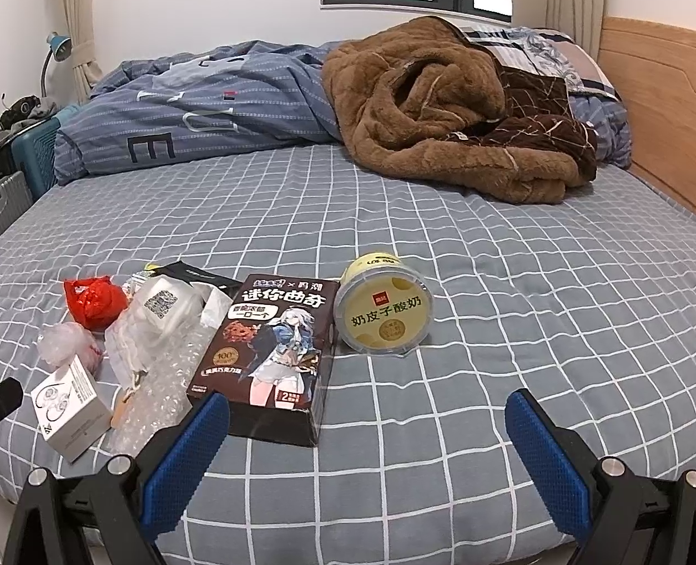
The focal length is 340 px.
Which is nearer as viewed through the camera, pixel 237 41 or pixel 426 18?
pixel 426 18

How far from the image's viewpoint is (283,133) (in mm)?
828

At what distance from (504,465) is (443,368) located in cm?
10.4

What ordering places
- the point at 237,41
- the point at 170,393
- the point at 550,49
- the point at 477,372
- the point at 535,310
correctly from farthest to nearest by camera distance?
the point at 237,41
the point at 550,49
the point at 535,310
the point at 477,372
the point at 170,393

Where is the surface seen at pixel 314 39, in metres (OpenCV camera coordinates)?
(-0.133, -0.876, 1.004)

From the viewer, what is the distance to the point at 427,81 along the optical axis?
0.654 metres

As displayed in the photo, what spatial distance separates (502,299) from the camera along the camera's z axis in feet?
1.191

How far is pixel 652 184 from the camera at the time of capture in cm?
75.5

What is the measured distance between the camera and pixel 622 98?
793 mm

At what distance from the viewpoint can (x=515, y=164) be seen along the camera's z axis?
52.8 centimetres

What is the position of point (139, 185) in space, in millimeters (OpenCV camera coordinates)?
(-541, -255, 741)

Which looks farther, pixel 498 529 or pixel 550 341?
pixel 550 341

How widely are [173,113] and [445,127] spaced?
27.75 inches

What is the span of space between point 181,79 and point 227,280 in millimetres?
852

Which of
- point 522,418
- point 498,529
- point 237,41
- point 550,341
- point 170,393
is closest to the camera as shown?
point 522,418

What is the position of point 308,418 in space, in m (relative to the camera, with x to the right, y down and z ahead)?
(-0.026, 0.086, 0.205)

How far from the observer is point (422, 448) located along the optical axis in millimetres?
228

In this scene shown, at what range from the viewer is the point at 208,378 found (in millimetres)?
221

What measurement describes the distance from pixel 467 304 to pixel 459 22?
1214 mm

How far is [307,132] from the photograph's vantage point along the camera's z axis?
83.9 cm

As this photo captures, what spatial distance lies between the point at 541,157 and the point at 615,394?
1.524 ft

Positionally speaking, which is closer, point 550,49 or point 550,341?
point 550,341

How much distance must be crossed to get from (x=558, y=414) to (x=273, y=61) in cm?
98.7
